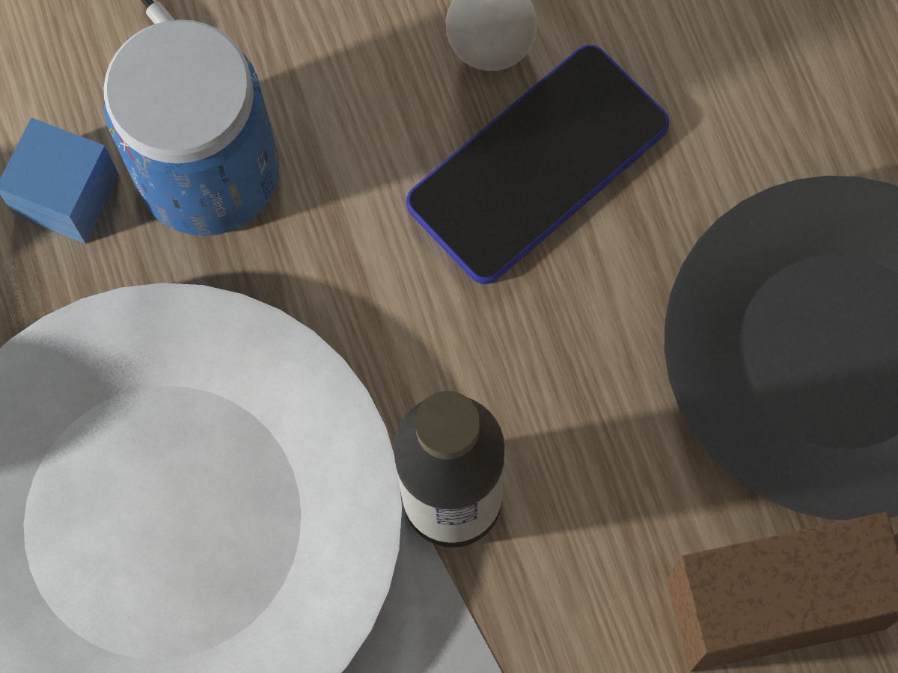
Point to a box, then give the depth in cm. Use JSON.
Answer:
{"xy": [786, 591], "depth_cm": 96.8}

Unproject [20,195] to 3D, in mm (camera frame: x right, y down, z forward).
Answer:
(-238, -78, 1068)

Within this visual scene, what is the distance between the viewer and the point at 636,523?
1.05 metres

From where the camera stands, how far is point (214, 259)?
1104mm

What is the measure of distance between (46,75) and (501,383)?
328mm

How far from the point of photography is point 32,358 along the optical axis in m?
1.07

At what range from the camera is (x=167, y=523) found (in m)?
1.05

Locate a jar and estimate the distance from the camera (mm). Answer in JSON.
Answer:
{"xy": [191, 127], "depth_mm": 995}

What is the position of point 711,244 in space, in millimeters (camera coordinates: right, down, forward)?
(148, -52, 1084)

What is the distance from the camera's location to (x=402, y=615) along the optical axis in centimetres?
104.3

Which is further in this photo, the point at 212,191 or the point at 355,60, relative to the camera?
the point at 355,60

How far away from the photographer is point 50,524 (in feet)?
3.46

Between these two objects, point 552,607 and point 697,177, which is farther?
point 697,177

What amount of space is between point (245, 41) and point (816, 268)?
0.36 m

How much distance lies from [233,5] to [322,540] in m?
0.33

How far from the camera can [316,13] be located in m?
1.15

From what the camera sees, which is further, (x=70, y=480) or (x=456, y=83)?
(x=456, y=83)

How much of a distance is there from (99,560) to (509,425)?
237 mm

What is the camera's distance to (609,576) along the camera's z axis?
1.05 metres
